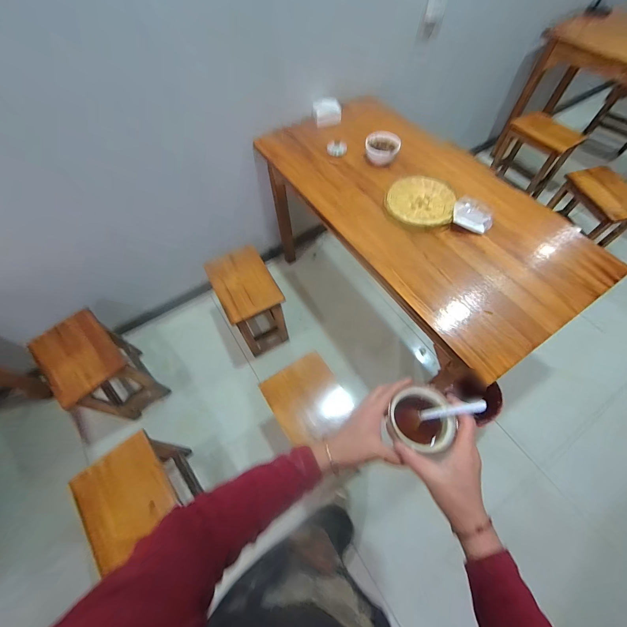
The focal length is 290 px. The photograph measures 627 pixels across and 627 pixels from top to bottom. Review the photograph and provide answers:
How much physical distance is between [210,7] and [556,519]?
2205 mm

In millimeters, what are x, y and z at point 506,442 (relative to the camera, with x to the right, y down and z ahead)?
(915, 610, 1389)

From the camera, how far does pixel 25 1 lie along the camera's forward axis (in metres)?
0.52

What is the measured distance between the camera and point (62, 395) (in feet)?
3.39

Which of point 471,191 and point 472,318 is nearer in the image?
point 472,318

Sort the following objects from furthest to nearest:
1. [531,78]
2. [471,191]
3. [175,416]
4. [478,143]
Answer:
1. [478,143]
2. [531,78]
3. [175,416]
4. [471,191]

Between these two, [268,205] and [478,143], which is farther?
[478,143]

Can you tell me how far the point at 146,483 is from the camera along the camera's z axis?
90.1 cm

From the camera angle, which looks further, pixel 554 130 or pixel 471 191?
pixel 554 130

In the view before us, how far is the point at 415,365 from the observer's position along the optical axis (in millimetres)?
1475

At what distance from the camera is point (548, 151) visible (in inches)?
68.32

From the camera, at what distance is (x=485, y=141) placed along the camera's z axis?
2.15m

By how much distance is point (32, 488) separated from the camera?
1.39 meters

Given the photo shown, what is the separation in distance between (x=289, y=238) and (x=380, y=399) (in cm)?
132.7

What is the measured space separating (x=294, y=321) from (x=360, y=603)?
3.566 feet

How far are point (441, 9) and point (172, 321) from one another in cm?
188.5

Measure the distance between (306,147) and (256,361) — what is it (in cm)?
101.7

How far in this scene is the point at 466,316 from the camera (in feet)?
2.54

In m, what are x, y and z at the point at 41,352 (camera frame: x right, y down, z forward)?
(-1.046, 0.151, 1.126)

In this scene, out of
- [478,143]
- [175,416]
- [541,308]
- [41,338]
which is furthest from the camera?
[478,143]

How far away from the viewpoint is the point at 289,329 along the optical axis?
1.54m

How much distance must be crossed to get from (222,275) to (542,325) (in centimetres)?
108.5

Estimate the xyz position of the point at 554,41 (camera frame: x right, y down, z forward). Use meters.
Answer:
(1.354, -1.529, 1.646)
